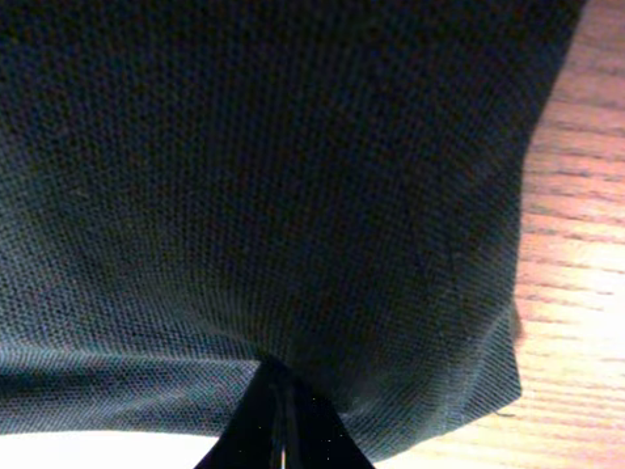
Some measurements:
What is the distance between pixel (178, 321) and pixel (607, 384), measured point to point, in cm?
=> Around 10.5 cm.
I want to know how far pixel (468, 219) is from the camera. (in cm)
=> Around 7.0 cm.
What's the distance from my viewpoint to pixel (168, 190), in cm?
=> Around 6.4 cm.
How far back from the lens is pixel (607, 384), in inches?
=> Around 4.3 in.
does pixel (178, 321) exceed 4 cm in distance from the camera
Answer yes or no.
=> Yes.
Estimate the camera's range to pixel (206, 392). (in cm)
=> Around 9.8 cm.
